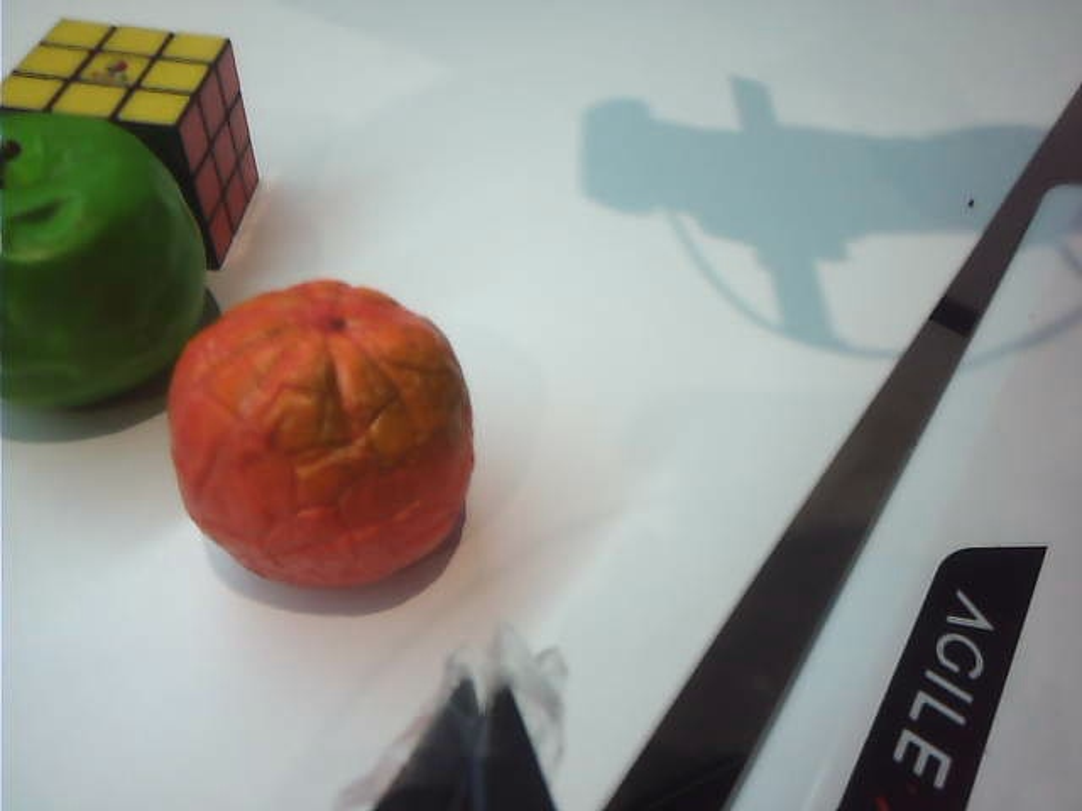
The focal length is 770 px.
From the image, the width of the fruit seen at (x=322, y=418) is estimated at 7 cm.
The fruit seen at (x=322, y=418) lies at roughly 16 cm from the camera.
